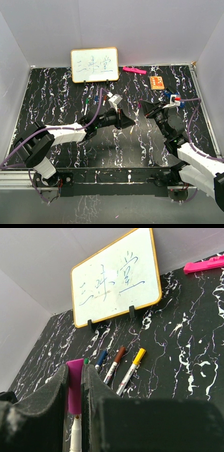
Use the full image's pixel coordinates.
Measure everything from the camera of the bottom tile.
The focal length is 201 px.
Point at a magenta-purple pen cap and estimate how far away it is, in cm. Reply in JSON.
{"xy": [74, 386], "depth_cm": 13.3}
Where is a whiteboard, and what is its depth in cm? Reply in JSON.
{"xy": [116, 277], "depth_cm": 55.0}
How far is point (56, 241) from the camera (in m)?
0.64
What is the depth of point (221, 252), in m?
0.46
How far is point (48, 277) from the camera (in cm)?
79.4
